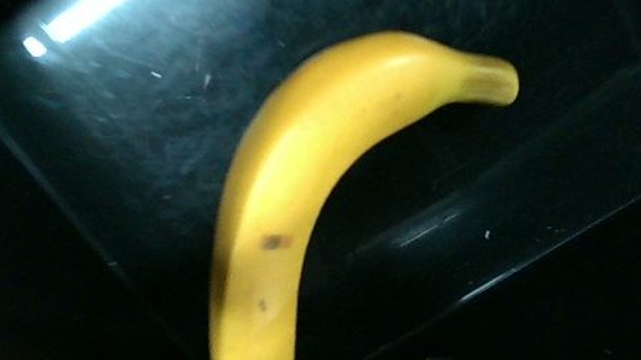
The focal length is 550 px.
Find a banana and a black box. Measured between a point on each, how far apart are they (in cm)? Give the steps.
Banana: at (298, 201), depth ≈ 19.3 cm
Black box: at (128, 102), depth ≈ 21.9 cm
Offset in the image plane ≈ 7.8 cm
Depth offset = 21.9 − 19.3 = 2.6 cm
Distance = √(offset in the image plane² + depth offset²) = √(7.8² + 2.6²) = 8.2 cm
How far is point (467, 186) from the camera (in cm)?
24.2
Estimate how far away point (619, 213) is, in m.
0.25
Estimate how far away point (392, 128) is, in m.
0.20
